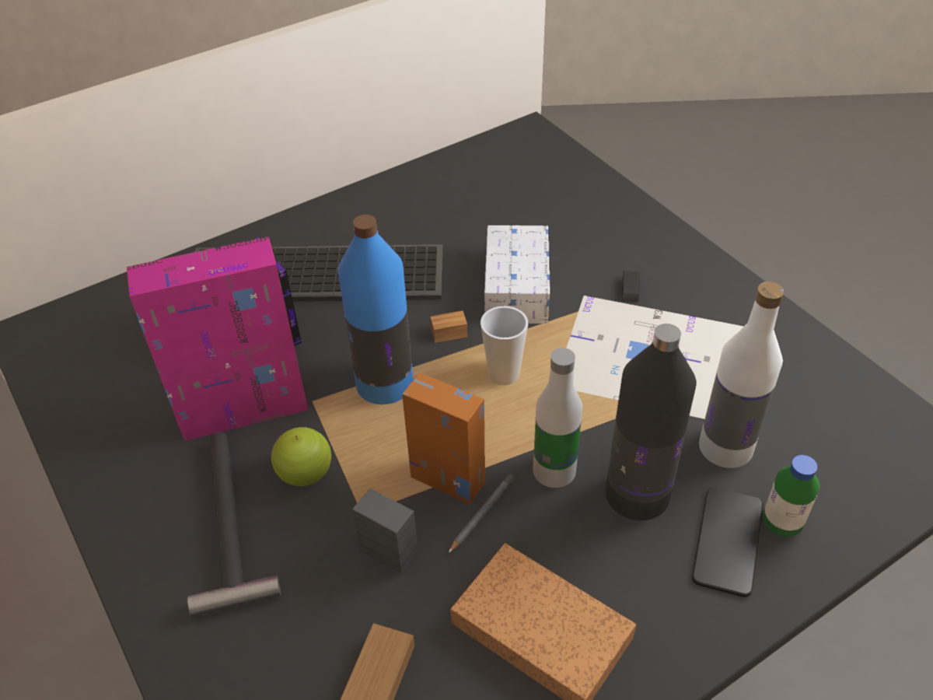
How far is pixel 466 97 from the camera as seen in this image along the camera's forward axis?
1.829m

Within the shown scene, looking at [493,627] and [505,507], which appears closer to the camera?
[493,627]

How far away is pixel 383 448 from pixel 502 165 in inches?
28.25

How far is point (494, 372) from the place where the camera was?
55.46 inches

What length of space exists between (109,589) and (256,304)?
409 mm

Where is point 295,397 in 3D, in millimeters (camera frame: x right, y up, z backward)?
(-251, -69, -1374)

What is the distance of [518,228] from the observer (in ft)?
5.198

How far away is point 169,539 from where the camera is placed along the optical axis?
4.101 feet

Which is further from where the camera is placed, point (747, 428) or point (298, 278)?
point (298, 278)

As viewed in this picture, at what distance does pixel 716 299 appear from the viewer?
5.088 ft

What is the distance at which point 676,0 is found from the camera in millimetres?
3404

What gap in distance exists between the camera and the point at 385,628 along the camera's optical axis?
1.125 metres

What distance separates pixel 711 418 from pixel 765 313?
0.199m

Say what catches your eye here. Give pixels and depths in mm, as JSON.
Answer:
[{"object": "box", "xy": [219, 336], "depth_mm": 1249}, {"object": "bottle", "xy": [375, 315], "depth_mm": 1273}]

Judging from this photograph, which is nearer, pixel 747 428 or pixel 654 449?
pixel 654 449

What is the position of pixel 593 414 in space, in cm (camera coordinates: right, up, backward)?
(18.7, -9.6, -138.4)

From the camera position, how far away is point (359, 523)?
3.863 ft

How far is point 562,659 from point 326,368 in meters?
0.599
